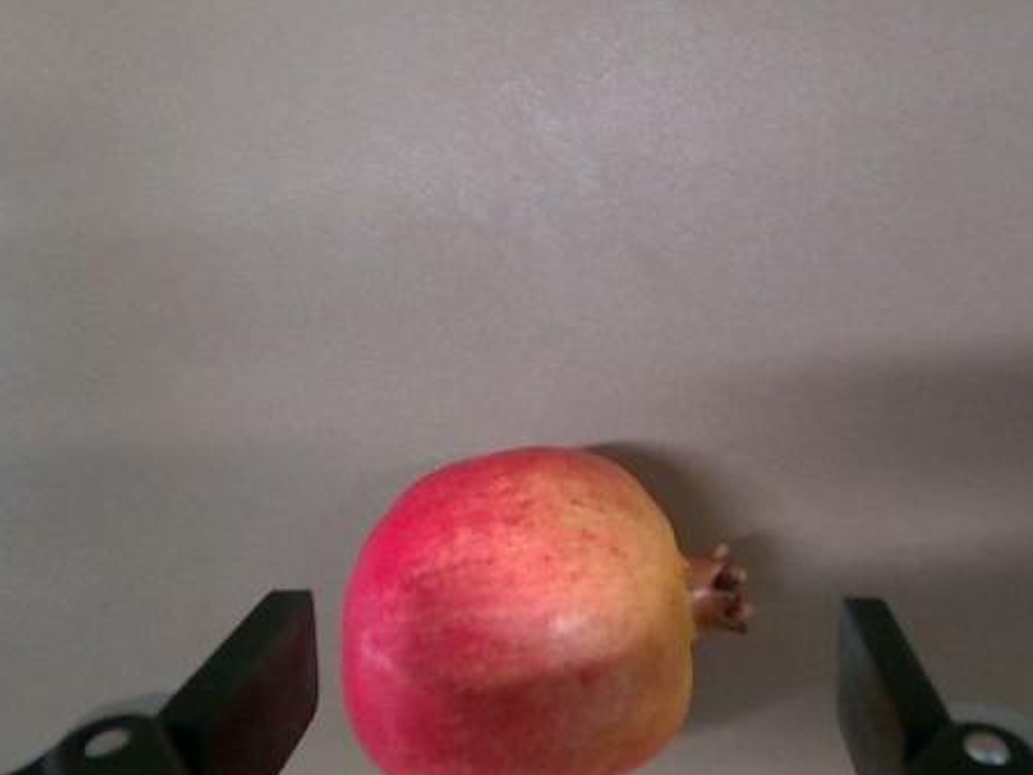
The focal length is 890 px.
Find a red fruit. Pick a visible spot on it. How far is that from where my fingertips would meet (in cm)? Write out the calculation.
Where the fingertips would meet: at (584, 617), depth ≈ 16.4 cm
Red fruit: at (528, 605), depth ≈ 17.1 cm
Ahead = object depth - fingertip depth = 17.1 - 16.4 = 0.7 cm
Right of the fingertips ≈ -1.1 cm
Down from the fingertips ≈ 0.0 cm
Distance = √(ahead² + right² + down²) = √(0.7² + (-1.1)² + 0.0²) = 1.3 cm
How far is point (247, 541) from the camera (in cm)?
26.0
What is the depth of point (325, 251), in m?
0.251
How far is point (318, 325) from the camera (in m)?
0.252
